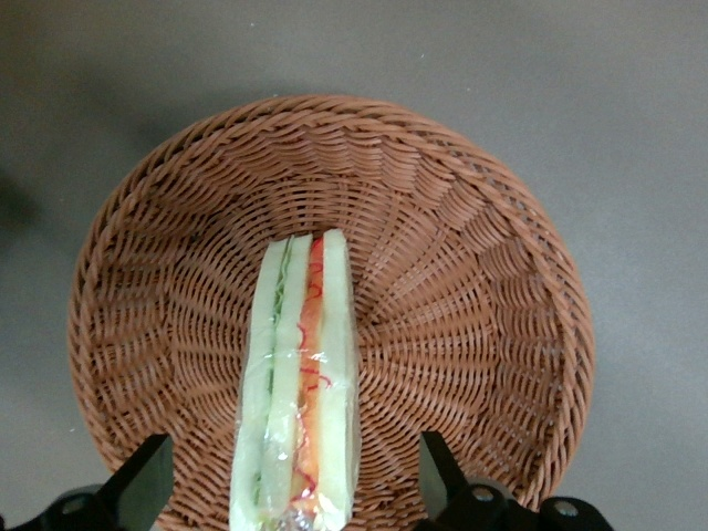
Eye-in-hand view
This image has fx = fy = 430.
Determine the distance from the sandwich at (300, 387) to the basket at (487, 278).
About 133 mm.
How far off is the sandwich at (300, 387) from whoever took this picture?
197 mm or so.
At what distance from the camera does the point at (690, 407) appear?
271 mm.
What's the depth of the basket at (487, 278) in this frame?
261 mm.
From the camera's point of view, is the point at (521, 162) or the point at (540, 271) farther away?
Farther: the point at (521, 162)
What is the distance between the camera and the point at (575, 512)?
94 mm from the camera.
